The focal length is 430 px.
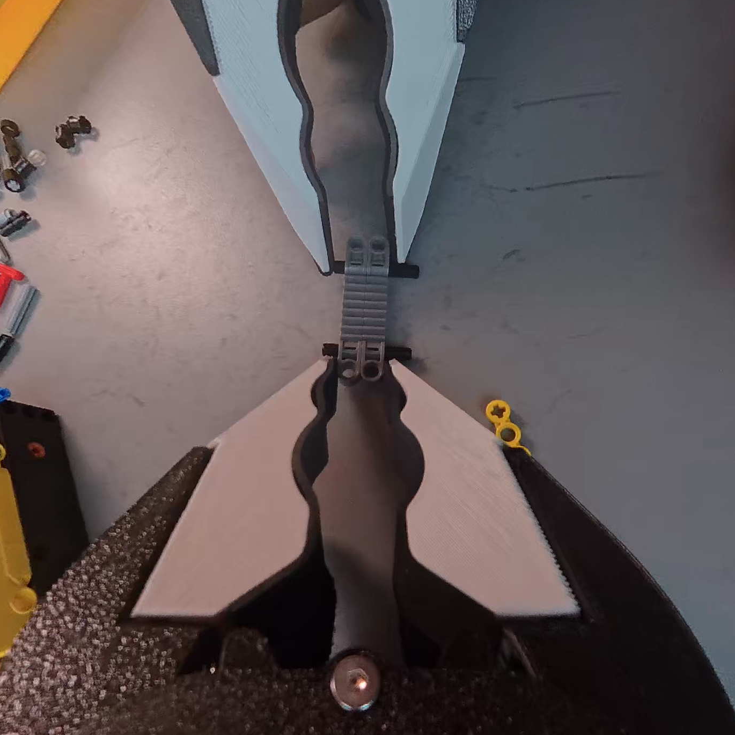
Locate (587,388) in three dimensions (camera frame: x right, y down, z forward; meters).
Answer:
(0.072, 0.008, 0.141)

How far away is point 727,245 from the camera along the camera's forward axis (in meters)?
0.15

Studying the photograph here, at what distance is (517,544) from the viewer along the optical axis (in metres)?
0.07

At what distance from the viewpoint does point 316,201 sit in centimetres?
14.6

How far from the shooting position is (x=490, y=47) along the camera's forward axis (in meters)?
0.19

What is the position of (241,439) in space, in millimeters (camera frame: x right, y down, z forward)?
(-29, 17, 97)

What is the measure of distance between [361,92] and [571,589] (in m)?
0.21

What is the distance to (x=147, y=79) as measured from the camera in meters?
0.23

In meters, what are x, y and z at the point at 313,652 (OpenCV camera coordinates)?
(-0.018, 0.092, 0.131)

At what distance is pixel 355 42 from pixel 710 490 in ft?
0.74

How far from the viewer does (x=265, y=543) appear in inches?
2.80

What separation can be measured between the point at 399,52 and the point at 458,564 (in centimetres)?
13.6

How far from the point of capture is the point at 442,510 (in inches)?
3.07

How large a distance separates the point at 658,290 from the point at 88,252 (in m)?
0.23

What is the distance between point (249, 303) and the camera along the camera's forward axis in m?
0.18

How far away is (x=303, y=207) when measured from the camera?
0.487 feet
